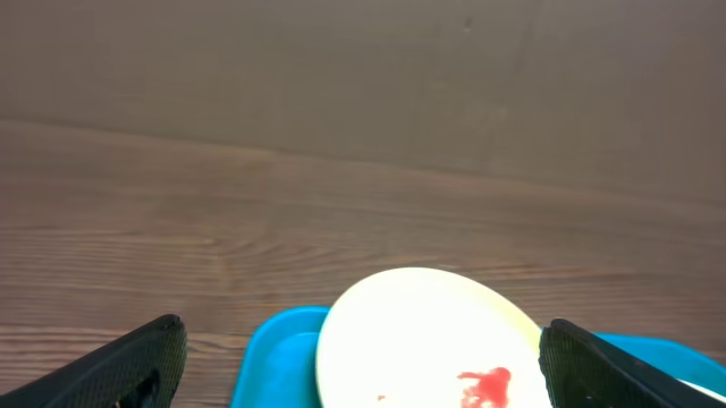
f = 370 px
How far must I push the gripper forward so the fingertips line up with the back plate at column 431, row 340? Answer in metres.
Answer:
0.152 m
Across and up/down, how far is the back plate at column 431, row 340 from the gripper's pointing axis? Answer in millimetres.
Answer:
55 mm to the right / 160 mm down
